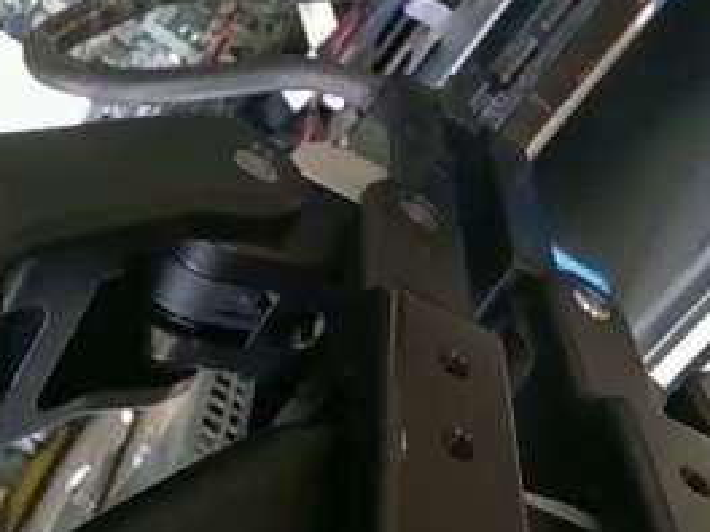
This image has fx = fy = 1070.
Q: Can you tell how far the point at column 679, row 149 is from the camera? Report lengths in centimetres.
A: I'd estimate 26.7 centimetres.
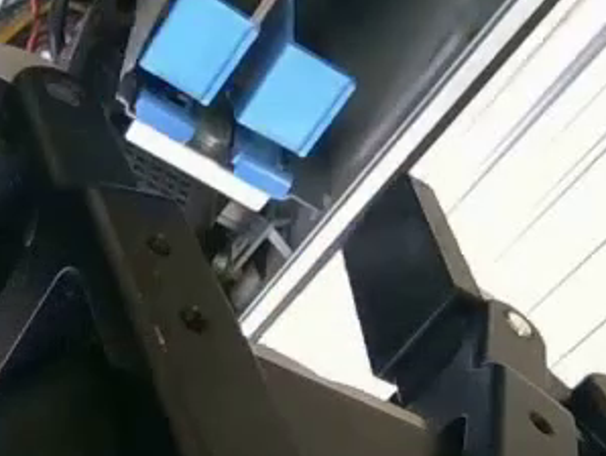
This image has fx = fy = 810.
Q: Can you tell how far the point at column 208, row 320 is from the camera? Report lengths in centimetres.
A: I'd estimate 8.3 centimetres.
